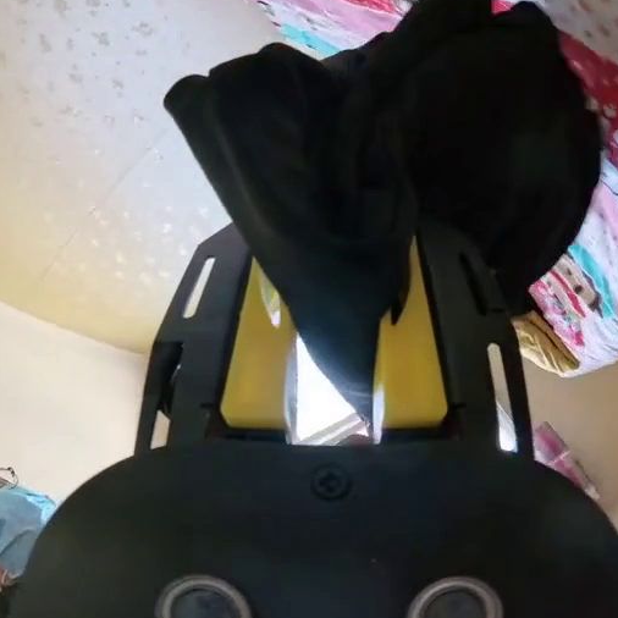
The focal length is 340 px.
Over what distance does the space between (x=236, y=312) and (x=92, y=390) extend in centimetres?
250.1

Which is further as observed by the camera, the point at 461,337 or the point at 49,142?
the point at 49,142

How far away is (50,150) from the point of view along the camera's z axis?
3.734 feet

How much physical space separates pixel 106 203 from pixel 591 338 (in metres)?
1.89

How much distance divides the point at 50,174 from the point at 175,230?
722 mm

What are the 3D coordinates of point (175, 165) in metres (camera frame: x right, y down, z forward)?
(-0.651, -0.649, 1.454)

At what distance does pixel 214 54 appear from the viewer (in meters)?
1.09

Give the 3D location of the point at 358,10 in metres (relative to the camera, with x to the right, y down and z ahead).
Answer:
(0.079, -0.486, 0.414)

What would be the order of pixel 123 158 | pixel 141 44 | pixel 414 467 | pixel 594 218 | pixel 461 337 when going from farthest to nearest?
pixel 123 158 → pixel 141 44 → pixel 594 218 → pixel 461 337 → pixel 414 467

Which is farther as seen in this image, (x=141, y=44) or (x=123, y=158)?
(x=123, y=158)

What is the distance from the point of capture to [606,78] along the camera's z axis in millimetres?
144

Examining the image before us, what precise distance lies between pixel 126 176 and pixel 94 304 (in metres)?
0.97

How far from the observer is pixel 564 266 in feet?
1.46

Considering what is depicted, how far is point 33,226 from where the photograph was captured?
1379mm

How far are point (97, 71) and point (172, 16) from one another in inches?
14.76

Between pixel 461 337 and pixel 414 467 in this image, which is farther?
pixel 461 337

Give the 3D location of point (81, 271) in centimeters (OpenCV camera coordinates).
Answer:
(-130.4, -14.2, 172.5)

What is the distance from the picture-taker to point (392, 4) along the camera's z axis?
31.8 cm

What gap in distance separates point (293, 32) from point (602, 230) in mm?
1144

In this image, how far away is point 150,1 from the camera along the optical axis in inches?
32.67

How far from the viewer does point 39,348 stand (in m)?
1.78

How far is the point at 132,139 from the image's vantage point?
1.26 meters

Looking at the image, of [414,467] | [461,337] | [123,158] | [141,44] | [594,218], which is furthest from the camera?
[123,158]
